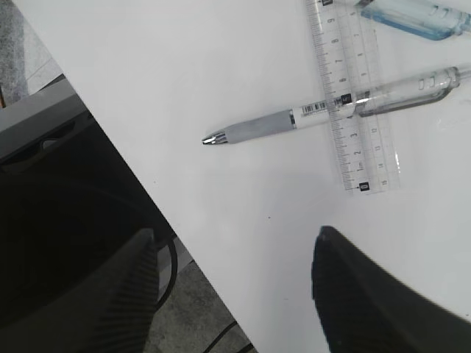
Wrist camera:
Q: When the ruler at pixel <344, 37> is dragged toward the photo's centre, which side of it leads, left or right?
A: left
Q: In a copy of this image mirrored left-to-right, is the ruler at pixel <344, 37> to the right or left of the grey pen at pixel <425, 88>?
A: right
